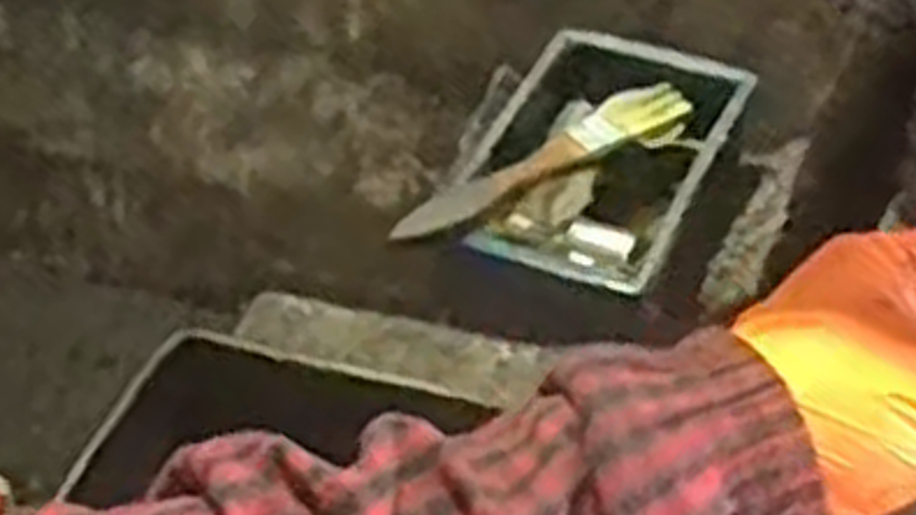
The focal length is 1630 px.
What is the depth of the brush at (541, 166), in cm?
68.4
